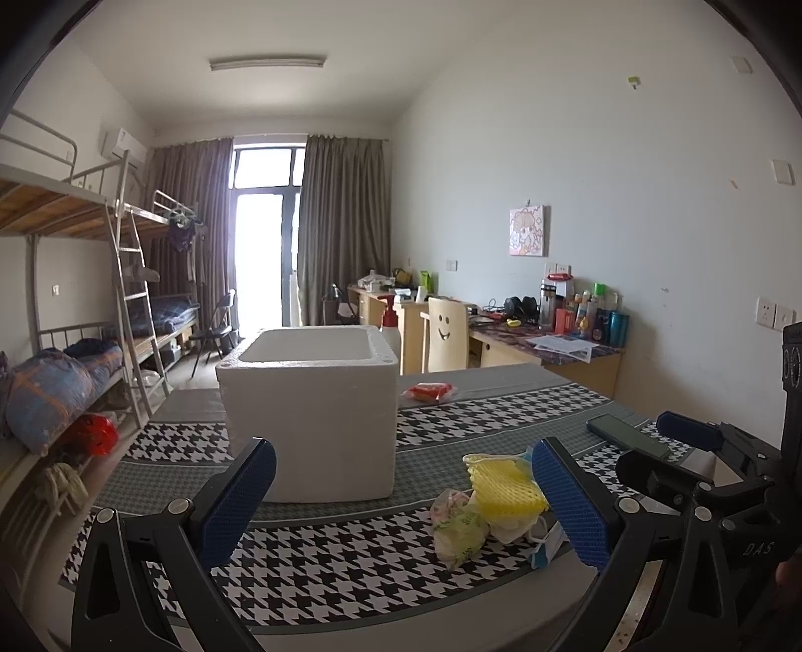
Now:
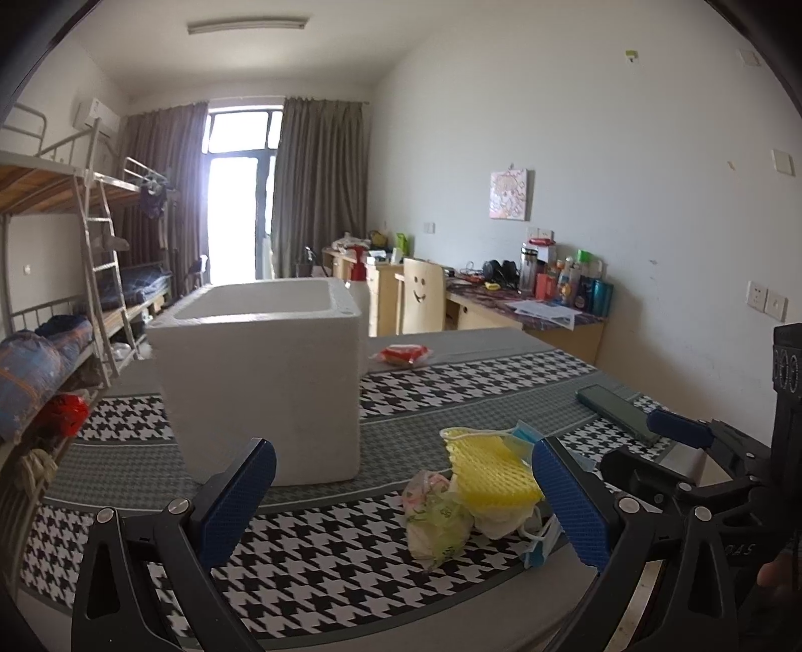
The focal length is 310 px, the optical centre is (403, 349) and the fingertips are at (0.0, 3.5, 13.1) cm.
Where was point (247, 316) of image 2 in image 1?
[299, 362]
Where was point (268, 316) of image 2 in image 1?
[317, 363]
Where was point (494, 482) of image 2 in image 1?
[505, 495]
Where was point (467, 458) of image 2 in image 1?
[484, 477]
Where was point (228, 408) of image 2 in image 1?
[285, 436]
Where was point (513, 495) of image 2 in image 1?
[521, 506]
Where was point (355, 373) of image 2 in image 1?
[393, 412]
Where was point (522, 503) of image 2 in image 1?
[528, 512]
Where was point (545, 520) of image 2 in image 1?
[550, 528]
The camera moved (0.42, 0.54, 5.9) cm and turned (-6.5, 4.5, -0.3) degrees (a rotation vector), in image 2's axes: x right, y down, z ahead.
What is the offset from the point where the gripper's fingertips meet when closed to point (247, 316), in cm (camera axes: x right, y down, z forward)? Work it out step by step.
Match in image 1: (299, 362)
Lens distortion: too large to triangulate
Depth by eye ≈ 20.2 cm
Right of the camera ≈ -11.2 cm
Down from the camera ≈ -2.4 cm
Offset = (right, down, depth) - fingertips = (-11.2, -2.4, 20.2) - (0.0, 3.5, 13.1) = (-11.2, -5.9, 7.1) cm
Between the fingers? no
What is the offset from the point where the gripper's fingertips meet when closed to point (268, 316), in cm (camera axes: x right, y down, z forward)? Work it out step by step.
Match in image 1: (317, 363)
Lens distortion: too large to triangulate
Depth by eye ≈ 20.4 cm
Right of the camera ≈ -9.6 cm
Down from the camera ≈ -2.3 cm
Offset = (right, down, depth) - fingertips = (-9.6, -2.3, 20.4) - (0.0, 3.5, 13.1) = (-9.6, -5.8, 7.3) cm
Between the fingers? no
